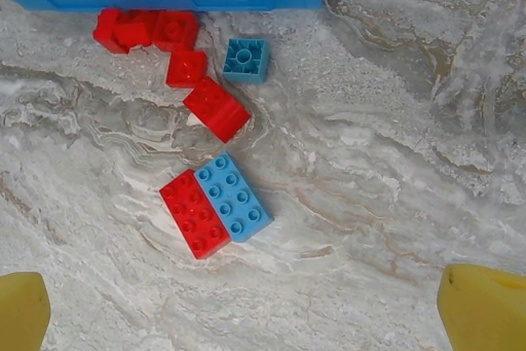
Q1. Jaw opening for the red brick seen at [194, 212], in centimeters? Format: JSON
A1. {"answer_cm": 3.0}

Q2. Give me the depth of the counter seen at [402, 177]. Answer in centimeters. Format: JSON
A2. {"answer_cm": 29.0}

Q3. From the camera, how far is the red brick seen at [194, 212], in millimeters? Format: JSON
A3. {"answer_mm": 309}

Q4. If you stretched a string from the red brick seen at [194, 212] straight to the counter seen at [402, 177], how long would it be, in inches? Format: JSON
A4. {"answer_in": 6.2}

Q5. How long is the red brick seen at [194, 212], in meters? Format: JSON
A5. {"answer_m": 0.065}

